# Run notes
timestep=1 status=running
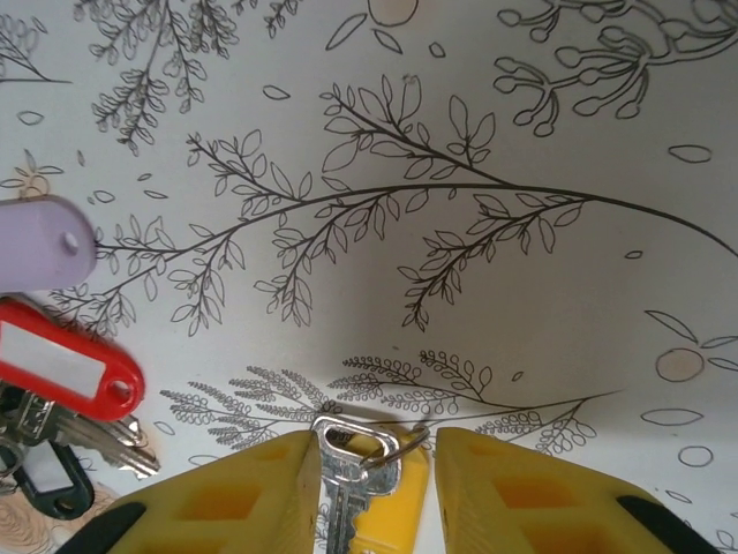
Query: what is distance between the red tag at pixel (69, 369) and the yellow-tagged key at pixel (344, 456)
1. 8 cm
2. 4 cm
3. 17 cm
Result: 1. 8 cm
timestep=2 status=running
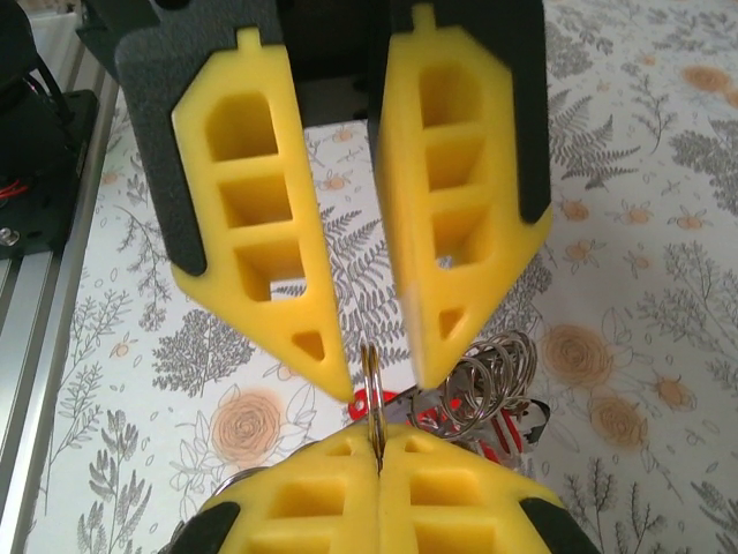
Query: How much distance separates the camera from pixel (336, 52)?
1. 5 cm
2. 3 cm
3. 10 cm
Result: 3. 10 cm
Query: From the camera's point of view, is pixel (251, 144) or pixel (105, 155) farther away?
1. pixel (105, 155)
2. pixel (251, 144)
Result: 1. pixel (105, 155)
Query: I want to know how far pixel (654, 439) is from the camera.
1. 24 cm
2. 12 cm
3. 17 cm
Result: 1. 24 cm
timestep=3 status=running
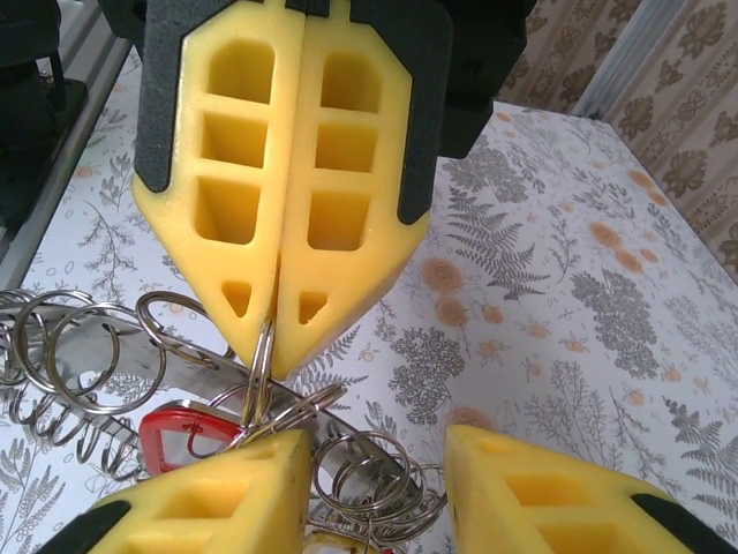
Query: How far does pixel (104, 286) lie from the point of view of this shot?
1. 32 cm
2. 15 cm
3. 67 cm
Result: 1. 32 cm
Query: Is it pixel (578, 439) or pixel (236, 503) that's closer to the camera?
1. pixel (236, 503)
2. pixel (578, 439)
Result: 1. pixel (236, 503)
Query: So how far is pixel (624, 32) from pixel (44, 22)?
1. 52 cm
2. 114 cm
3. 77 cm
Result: 3. 77 cm
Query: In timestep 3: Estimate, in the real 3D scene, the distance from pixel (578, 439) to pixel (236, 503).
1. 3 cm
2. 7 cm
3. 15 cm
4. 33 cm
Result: 4. 33 cm
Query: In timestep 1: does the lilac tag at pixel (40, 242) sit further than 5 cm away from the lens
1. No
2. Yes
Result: 2. Yes
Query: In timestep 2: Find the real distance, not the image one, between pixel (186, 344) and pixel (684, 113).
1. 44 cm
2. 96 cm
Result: 1. 44 cm
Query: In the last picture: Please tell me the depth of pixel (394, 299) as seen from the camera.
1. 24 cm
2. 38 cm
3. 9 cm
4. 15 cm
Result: 2. 38 cm
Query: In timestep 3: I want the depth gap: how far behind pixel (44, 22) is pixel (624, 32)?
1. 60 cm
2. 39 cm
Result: 2. 39 cm
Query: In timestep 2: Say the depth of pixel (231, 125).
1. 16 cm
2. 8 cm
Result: 2. 8 cm
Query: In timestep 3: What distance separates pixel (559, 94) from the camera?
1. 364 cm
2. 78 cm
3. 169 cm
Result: 2. 78 cm
